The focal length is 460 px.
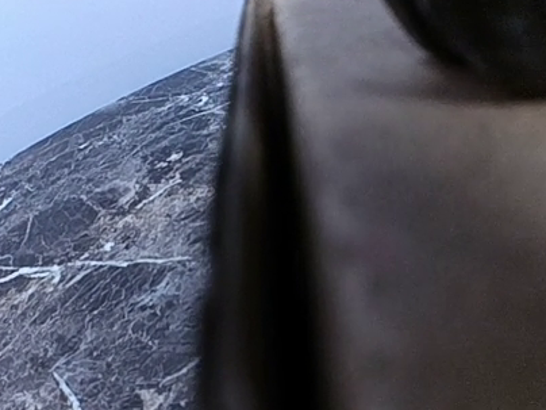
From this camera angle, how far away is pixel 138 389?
8.24 inches

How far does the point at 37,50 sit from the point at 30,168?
5.38 inches

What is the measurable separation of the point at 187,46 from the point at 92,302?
40.8 centimetres

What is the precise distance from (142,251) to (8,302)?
0.322ft

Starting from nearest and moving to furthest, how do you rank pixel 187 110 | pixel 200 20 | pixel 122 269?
pixel 122 269, pixel 187 110, pixel 200 20

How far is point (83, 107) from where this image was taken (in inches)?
19.67

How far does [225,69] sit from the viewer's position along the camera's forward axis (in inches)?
20.67

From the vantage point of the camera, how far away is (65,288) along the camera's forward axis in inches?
10.61

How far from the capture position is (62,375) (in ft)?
0.716

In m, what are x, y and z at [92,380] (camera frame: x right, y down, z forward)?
(-0.094, 0.089, 0.215)

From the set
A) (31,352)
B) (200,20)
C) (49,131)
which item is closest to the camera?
(31,352)

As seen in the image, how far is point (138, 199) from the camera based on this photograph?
0.336m

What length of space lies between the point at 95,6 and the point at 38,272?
1.074ft

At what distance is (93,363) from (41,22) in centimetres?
37.9

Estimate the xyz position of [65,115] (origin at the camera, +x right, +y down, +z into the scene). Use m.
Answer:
(-0.236, -0.103, 0.488)

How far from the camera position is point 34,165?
405mm

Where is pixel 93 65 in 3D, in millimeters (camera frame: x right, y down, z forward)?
(-206, -162, 493)

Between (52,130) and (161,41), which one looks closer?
(52,130)

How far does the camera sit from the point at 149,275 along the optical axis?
10.70 inches

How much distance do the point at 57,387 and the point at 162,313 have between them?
0.072m

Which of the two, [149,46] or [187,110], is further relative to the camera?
[149,46]

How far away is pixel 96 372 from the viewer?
0.718ft

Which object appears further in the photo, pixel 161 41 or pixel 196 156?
pixel 161 41
